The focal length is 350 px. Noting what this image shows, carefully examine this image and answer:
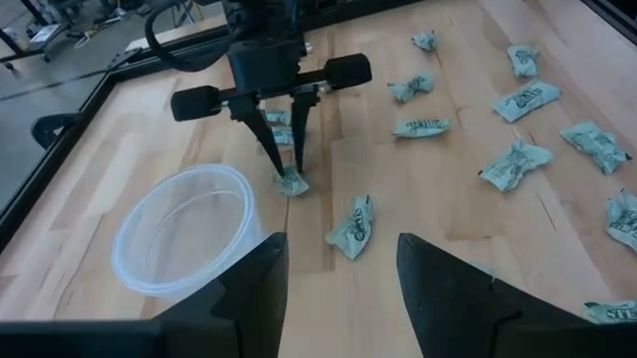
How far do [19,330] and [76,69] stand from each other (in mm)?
3969

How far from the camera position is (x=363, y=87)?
43.4 cm

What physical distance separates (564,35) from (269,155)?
1.168 feet

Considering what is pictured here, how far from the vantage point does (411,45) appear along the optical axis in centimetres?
46.9

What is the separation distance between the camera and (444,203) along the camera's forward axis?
0.30m

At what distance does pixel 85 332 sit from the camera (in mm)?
34

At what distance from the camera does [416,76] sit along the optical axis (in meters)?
0.41

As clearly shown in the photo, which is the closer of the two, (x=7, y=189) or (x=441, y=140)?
(x=441, y=140)

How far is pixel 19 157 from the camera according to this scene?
2.38 metres

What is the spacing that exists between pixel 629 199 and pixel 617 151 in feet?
0.14

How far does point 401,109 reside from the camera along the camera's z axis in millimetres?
389

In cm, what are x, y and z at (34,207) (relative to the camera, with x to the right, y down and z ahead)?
(-37.2, 3.8, 44.9)

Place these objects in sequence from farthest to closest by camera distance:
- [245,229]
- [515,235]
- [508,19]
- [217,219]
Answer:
[508,19] > [217,219] > [515,235] > [245,229]

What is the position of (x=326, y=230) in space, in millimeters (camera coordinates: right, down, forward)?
(7, 45, 309)

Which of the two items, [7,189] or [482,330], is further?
[7,189]

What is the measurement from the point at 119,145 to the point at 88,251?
7.17 inches

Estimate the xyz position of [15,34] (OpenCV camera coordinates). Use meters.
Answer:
(-3.116, -1.488, 3.573)

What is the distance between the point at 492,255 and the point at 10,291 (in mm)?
466

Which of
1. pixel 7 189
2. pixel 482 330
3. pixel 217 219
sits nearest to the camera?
pixel 482 330

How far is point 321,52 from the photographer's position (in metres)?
0.52

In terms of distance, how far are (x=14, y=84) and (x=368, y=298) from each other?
443.2 cm

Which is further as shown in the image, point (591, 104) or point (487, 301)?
point (591, 104)

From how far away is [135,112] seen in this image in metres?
0.55
